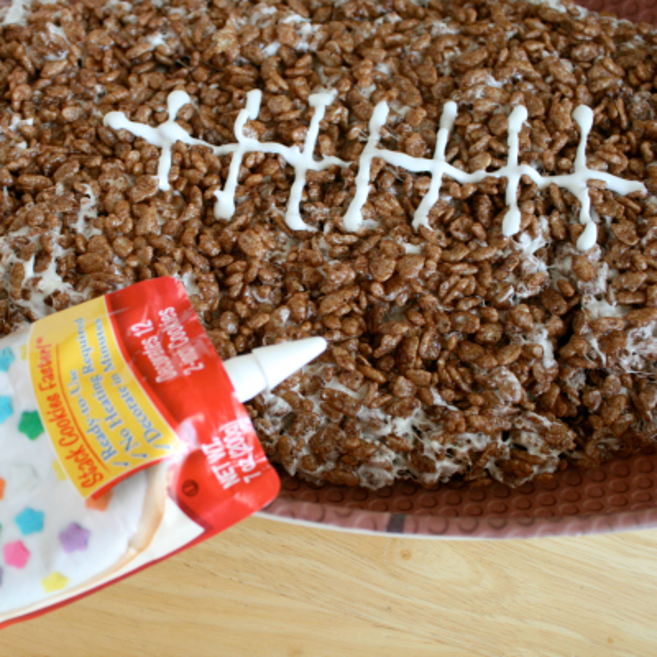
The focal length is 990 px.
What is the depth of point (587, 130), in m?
0.320
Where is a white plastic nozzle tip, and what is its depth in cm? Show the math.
Pixel: (270, 365)
Edges: (232, 381), (327, 342)
Size in pixels = sqrt((327 - 232)^2 + (381 - 342)^2) = 103 px
Real size: about 2.5 cm
Depth = focal length * real size / size in pixels = 990 * 2.5 / 103 = 24.0 cm
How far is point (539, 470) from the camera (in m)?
0.303
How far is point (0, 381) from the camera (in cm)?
23.9
